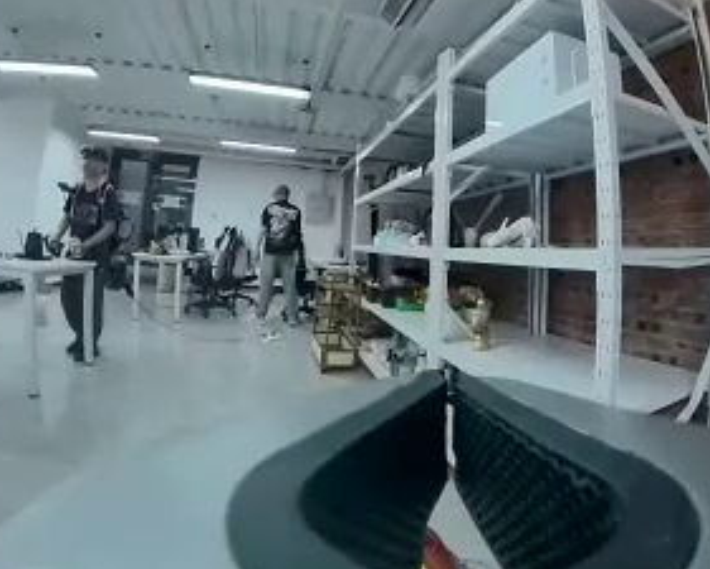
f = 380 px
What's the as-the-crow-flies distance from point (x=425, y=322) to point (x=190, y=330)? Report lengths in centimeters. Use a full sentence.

Point (x=425, y=322) and point (x=190, y=330) are 304.9 cm apart.

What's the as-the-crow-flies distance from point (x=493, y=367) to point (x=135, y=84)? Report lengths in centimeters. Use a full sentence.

Point (x=493, y=367) and point (x=135, y=84) are 532.5 cm apart.

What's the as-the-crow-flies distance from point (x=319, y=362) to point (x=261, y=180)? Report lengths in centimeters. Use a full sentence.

Point (x=319, y=362) and point (x=261, y=180) are 372.6 cm apart.

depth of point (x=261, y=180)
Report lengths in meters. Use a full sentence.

Looking through the camera, point (x=261, y=180) is about 6.049 m away.

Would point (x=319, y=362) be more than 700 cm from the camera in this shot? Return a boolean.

false

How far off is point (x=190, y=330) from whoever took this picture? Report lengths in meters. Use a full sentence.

The depth of point (x=190, y=330) is 4.296 m.

